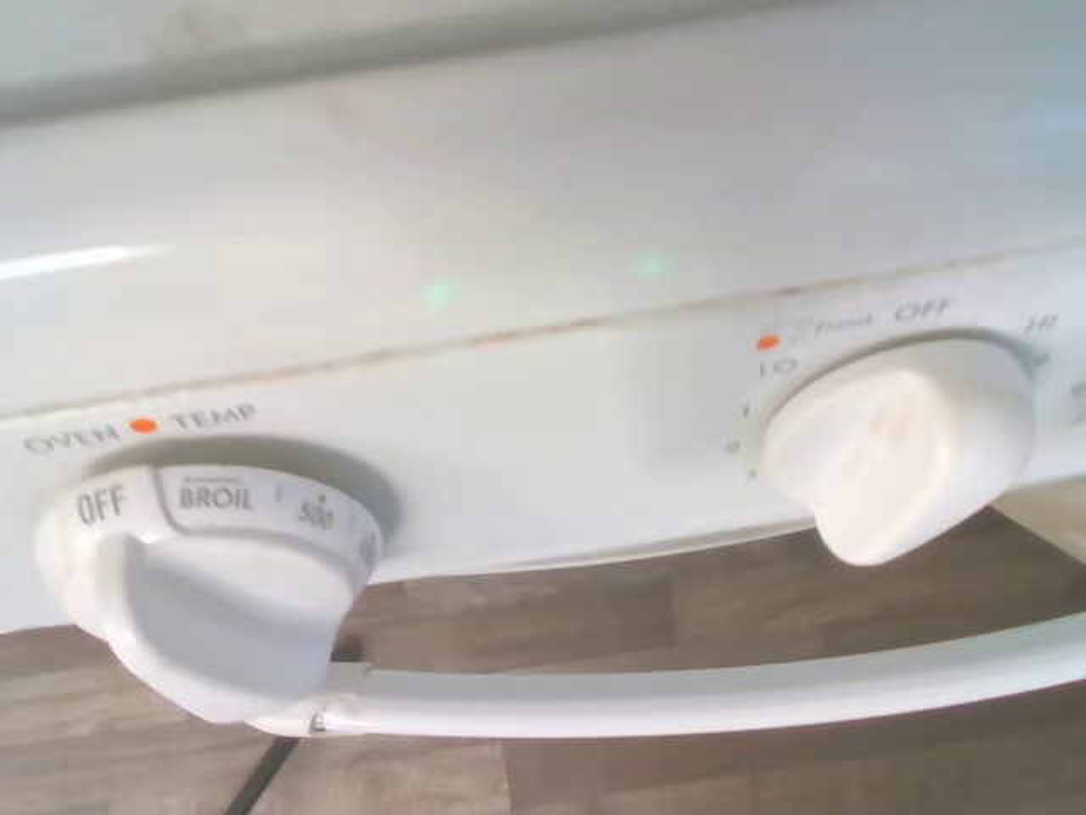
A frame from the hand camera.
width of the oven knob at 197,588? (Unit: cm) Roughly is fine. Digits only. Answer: 4
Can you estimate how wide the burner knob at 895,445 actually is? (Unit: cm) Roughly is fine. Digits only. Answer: 5
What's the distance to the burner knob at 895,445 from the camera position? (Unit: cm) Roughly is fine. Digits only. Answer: 18
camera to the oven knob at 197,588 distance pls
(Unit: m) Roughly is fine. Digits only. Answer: 0.17
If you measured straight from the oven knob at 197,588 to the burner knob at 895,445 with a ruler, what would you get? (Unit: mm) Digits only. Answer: 123
